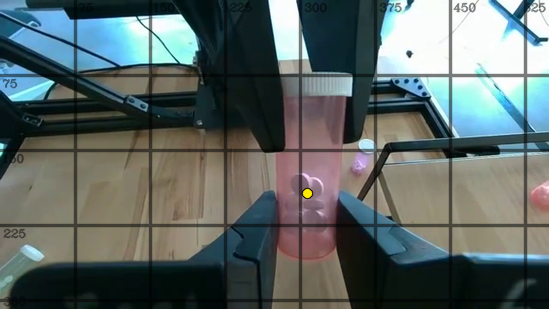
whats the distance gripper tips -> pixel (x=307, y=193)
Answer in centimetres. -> 1.8 cm.
